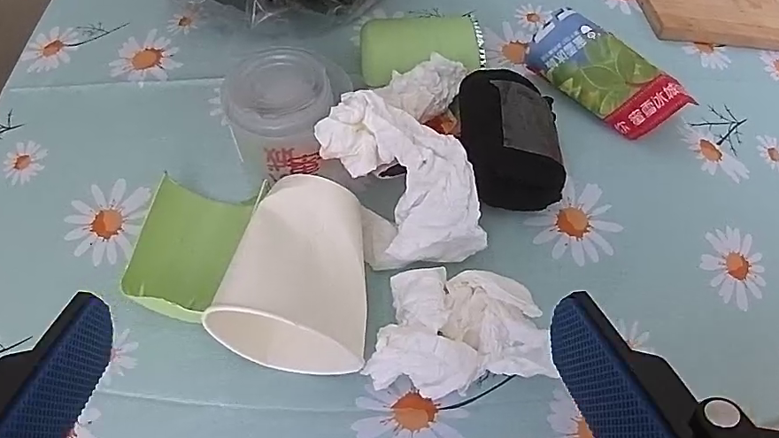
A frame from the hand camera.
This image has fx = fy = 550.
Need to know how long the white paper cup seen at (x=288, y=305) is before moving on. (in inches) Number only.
4.1
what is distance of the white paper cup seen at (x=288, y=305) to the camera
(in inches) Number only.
9.5
